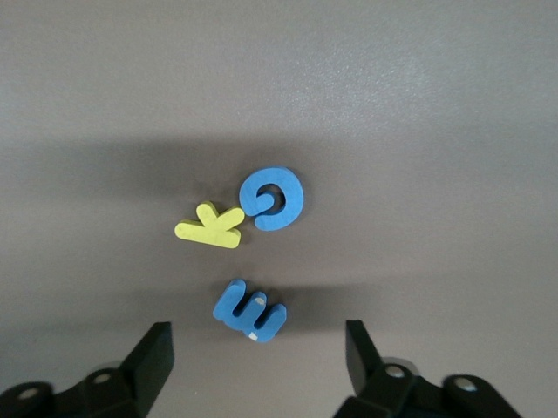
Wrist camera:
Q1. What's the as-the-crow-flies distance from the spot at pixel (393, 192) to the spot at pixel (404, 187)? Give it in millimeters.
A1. about 6mm

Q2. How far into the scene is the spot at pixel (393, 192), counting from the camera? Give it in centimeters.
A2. about 17.5cm

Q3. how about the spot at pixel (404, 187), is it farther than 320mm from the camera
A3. no

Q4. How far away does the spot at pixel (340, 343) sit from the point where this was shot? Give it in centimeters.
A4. about 19.5cm

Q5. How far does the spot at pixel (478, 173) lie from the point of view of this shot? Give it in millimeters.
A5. about 173mm

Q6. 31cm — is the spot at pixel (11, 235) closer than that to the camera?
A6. yes

